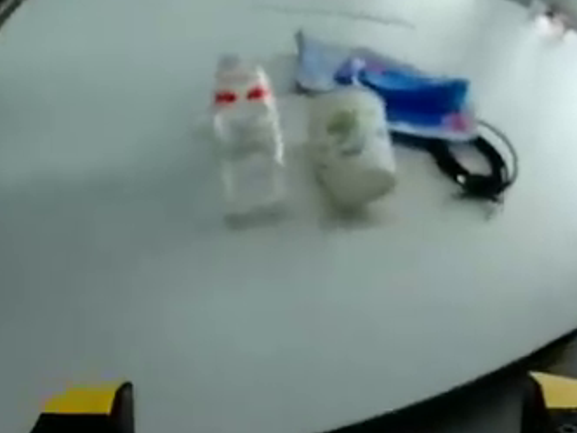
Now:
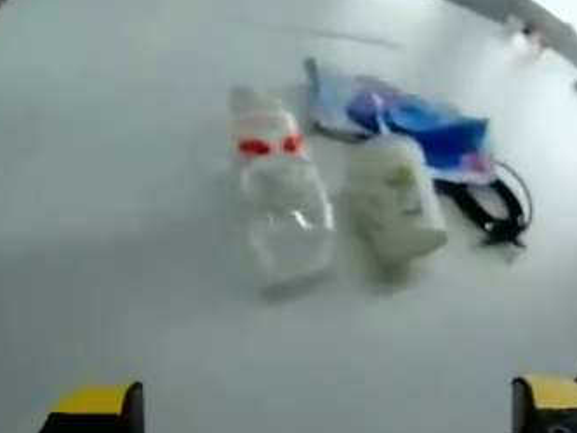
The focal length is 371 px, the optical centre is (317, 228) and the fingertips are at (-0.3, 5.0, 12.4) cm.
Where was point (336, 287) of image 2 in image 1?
[291, 220]
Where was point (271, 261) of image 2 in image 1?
[232, 193]
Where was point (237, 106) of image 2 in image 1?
[221, 70]
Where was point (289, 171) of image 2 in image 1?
[255, 118]
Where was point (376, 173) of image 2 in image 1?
[324, 117]
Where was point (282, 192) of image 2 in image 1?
[248, 136]
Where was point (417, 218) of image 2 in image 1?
[357, 157]
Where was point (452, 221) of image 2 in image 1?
[424, 174]
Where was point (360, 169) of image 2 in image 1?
[315, 117]
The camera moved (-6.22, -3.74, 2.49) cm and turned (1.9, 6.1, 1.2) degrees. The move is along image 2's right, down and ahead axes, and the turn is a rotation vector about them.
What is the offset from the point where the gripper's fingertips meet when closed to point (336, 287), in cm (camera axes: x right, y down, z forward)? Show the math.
In image 1: (291, 220)
Lens distortion: small
With the camera's turn undone = (291, 220) rotated by (-1.9, -6.1, -1.2) degrees = (251, 233)
Shift in x = 251 - 336 = -85 px
Pixels from centre = 251 - 317 = -66 px
Depth = (focal length × move right - pixels from centre × move ahead) / shift = (371 × (-6.22) - (-66) × 2.49) / (-85) = (-2307.62 - (-164.34)) / (-85) = -2143.28 / (-85) = 25.2 cm
Right of the camera = (x - centre x) × depth / focal length = (336 - 317) × 25.2 / 371 = 1.3 cm
Down from the camera = (y - centre y) × depth / focal length = (287 - 228) × 25.2 / 371 = 4.0 cm
From the fingertips = (right, down, depth) - fingertips = (1.3, 4.0, 25.2) - (-0.3, 5.0, 12.4) = (1.6, -1.0, 12.8) cm
Between the fingers? no
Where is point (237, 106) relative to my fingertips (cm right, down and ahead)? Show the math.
In image 1: (221, 70)
Lens distortion: too large to triangulate
Estimated depth ≈ 28.7 cm
Right of the camera ≈ -6.6 cm
Down from the camera ≈ -9.9 cm
From the fingertips = (right, down, depth) - fingertips = (-6.6, -9.9, 28.7) - (-0.3, 5.0, 12.4) = (-6.3, -14.9, 16.3) cm
Between the fingers? no
